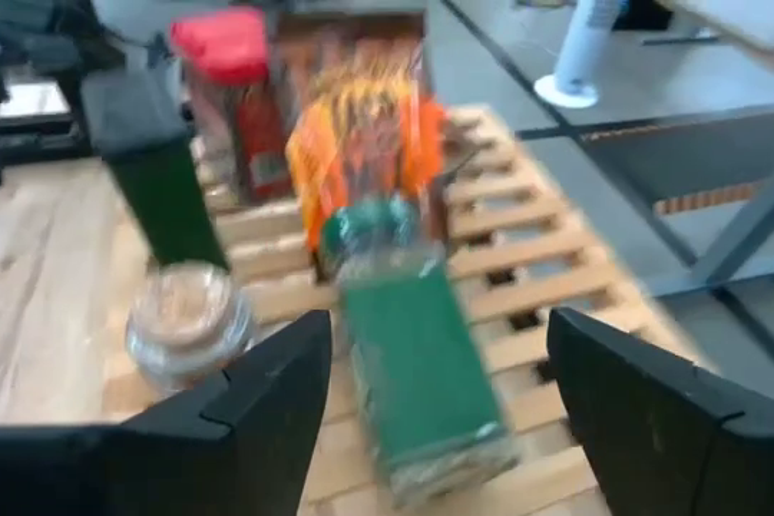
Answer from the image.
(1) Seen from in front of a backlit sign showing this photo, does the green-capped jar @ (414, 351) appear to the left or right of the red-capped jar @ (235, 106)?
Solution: Right.
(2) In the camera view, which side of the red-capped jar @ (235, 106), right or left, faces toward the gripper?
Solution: Right.
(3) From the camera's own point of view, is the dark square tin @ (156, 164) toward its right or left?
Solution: Left.
